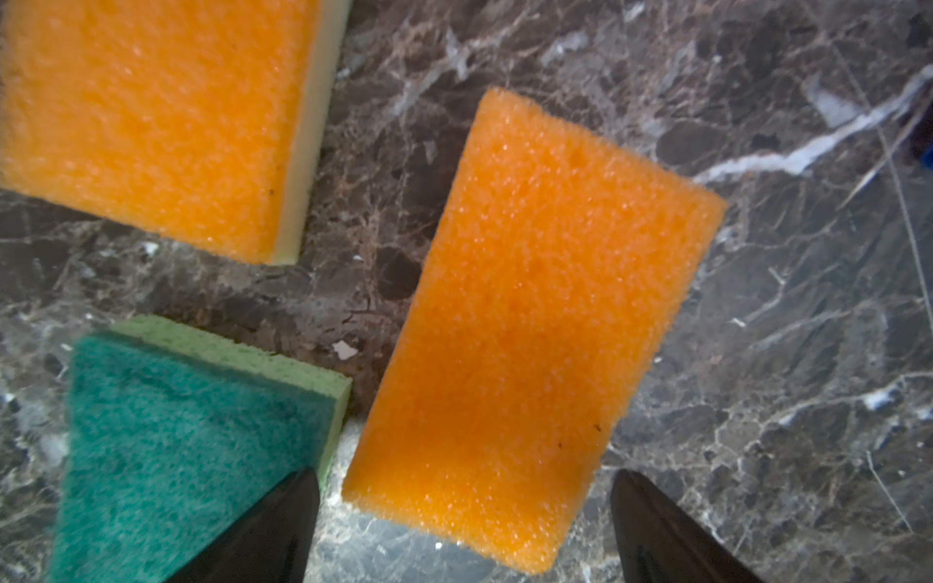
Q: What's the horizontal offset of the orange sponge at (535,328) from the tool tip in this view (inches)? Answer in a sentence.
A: Relative to the jaws, the side-to-side position of the orange sponge at (535,328) is 0.8 inches to the right.
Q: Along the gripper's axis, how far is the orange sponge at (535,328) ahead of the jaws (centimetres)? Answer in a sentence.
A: The approach depth from the fingertips to the orange sponge at (535,328) is about 1.1 centimetres.
